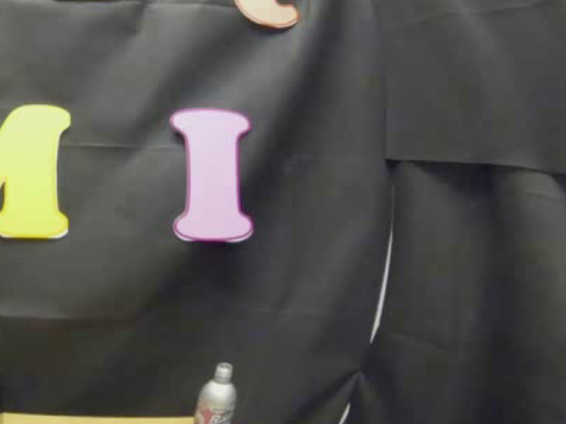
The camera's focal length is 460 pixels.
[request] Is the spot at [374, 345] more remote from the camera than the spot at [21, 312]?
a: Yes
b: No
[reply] a: Yes
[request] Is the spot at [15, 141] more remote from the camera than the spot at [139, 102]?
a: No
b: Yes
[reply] a: No
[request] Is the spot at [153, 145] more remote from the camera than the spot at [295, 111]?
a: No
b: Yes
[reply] a: No
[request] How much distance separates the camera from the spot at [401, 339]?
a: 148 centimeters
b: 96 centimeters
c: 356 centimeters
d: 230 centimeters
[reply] b: 96 centimeters
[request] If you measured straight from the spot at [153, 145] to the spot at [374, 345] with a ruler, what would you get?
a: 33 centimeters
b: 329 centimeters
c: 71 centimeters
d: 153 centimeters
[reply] c: 71 centimeters
